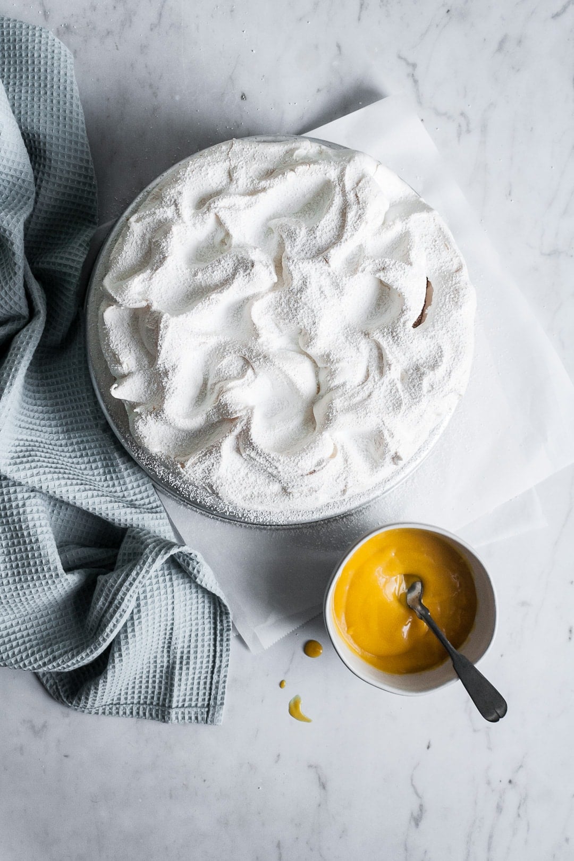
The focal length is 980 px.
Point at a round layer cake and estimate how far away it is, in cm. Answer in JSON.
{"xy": [287, 326], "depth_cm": 57.8}
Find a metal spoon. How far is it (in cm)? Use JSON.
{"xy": [461, 663], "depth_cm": 63.4}
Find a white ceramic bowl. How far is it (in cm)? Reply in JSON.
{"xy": [446, 668], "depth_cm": 66.3}
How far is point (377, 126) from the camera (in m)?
0.698
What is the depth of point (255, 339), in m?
0.574
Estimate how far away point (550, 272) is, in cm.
71.7
